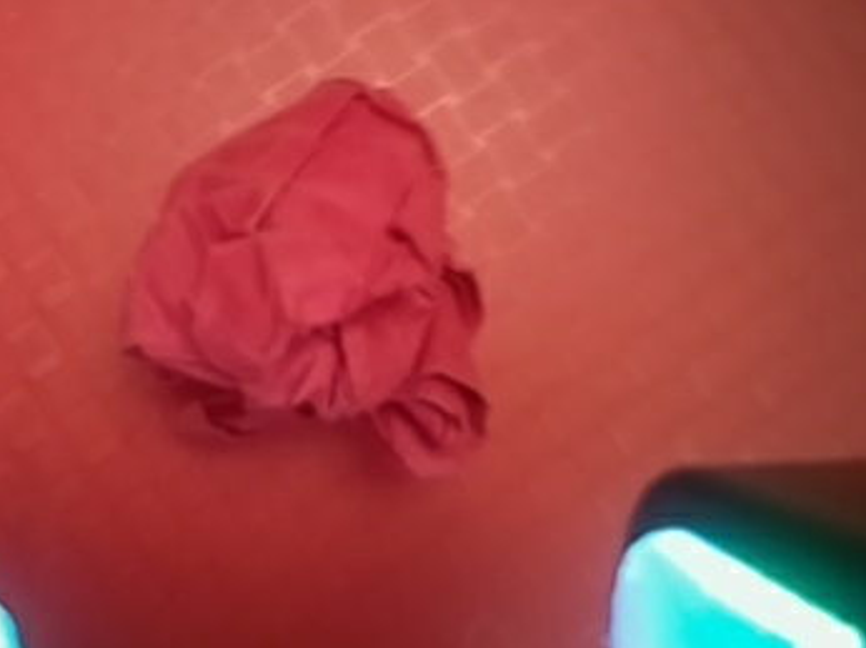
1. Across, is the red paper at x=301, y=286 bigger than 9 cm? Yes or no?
no
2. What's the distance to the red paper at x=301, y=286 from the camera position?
Depth: 0.094 m.
